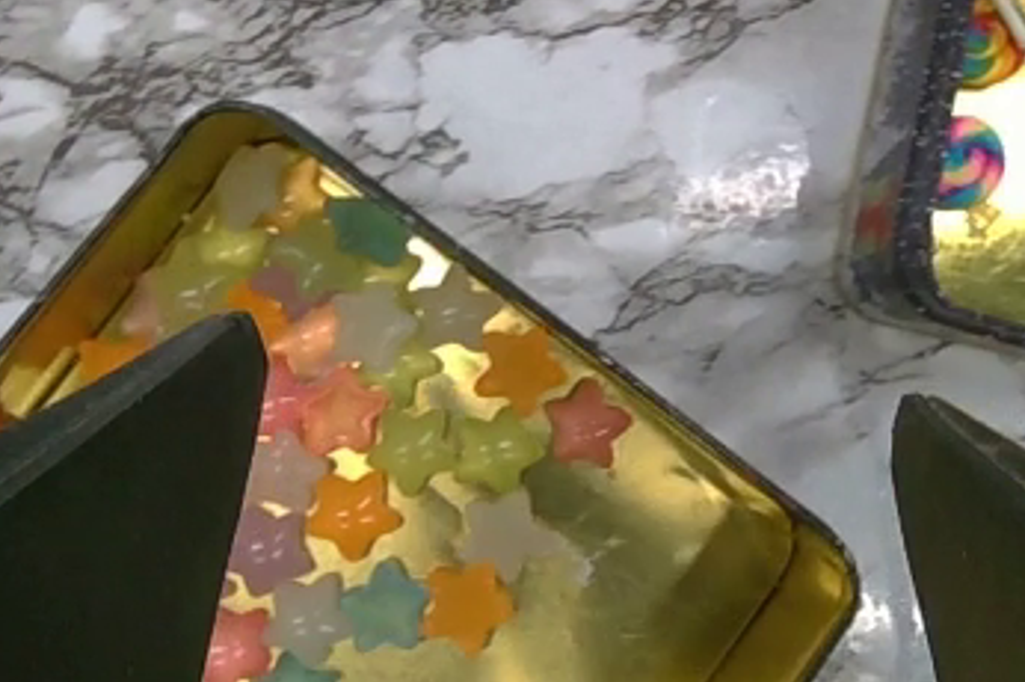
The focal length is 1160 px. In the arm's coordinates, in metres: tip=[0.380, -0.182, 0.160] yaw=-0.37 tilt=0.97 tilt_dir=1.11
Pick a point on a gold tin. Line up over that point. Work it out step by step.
Gold tin: pixel (801, 579)
Spot straight below the gripper: (521, 409)
Offset right in the image ≈ 0.068 m
Offset up in the image ≈ -0.041 m
Image right, in the arm's axes = (cos(yaw), sin(yaw)) = (cos(-0.37), sin(-0.37)) = (0.932, -0.362)
Image up, in the arm's axes = (-sin(yaw), cos(yaw)) = (0.362, 0.932)
Move = offset right · image right + offset up · image up = 0.068 · (0.932, -0.362) + (-0.041) · (0.362, 0.932) = (0.049, -0.063) m
Goal = tip + move = (0.380, -0.182) + (0.049, -0.063) = (0.429, -0.245) m
Distance to move = √(0.049² + (-0.063)²) = 0.080 m
Already lined up (within 0.02 m)? 0.080 ≥ 0.02, so no
